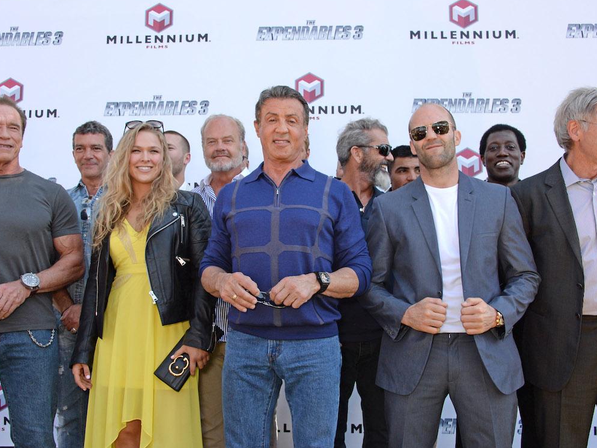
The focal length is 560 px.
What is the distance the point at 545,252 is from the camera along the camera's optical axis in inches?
105

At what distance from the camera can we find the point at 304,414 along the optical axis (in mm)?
2344

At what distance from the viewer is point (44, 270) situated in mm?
2964

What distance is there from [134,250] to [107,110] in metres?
2.47

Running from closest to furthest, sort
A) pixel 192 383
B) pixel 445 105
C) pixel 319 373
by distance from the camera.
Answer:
pixel 319 373 → pixel 192 383 → pixel 445 105

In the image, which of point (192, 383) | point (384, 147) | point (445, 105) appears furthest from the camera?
point (445, 105)

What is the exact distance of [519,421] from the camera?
446 centimetres

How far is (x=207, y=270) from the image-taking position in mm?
2539

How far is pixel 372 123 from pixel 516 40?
69.7 inches

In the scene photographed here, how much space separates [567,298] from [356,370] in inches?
49.7

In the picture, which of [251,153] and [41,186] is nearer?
[41,186]

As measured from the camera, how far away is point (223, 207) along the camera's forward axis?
2.60m

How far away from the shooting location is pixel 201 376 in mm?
2981

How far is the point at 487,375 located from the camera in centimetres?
238

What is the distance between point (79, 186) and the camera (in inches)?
161

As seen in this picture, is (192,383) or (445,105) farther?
(445,105)

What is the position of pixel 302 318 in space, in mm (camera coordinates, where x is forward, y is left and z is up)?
(2349, -19, -399)

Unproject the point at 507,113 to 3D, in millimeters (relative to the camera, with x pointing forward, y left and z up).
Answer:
(4610, -1736, 917)

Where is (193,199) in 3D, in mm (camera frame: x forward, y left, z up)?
(2981, 558, 131)

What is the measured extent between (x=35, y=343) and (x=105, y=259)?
1.95 feet

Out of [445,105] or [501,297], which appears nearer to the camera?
[501,297]

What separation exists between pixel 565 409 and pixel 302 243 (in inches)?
57.6

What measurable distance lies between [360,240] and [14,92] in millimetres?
3816
